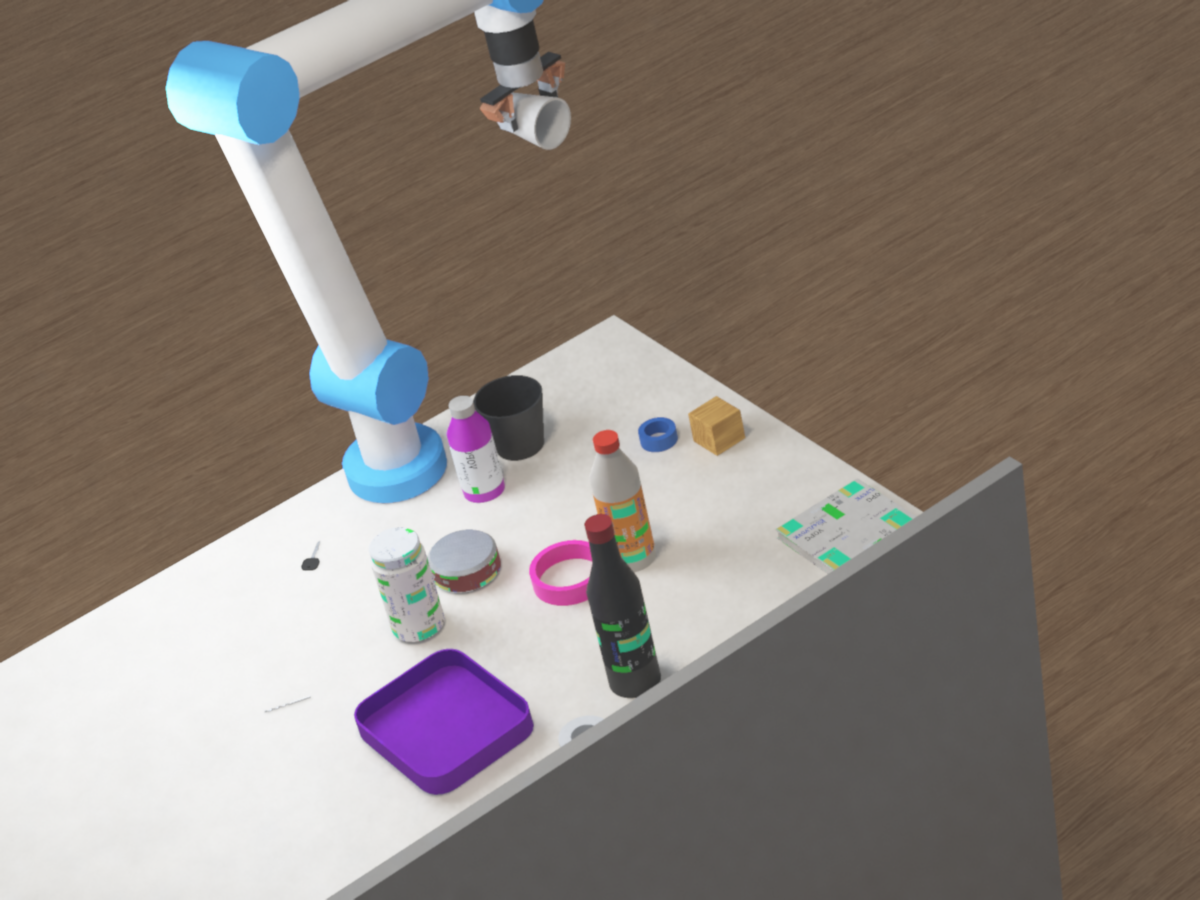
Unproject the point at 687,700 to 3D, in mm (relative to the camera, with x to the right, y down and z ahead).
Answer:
(89, 256, 2420)

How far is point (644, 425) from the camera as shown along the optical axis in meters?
2.99

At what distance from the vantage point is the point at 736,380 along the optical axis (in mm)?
4375

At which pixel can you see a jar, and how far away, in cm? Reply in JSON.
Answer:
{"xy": [406, 584], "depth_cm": 271.5}

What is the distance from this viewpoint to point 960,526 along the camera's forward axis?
2565 mm

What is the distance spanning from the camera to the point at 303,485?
436.1 centimetres

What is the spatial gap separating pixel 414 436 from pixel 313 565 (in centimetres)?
21.2

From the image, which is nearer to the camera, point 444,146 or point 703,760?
point 703,760

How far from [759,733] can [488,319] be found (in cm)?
227.8

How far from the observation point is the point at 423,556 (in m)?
2.72

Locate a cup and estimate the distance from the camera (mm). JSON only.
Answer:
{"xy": [513, 415], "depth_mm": 2958}

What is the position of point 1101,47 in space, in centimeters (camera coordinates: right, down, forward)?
(107.7, -86.4, 508.5)

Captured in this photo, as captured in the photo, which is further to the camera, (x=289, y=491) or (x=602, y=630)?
(x=289, y=491)

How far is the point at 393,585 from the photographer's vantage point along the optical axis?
2715mm

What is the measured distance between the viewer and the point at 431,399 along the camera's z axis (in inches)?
177.32

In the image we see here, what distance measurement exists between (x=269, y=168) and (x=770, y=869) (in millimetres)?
964

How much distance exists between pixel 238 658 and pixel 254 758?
0.585ft

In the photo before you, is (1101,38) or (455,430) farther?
(1101,38)

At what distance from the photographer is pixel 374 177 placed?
5.21 metres
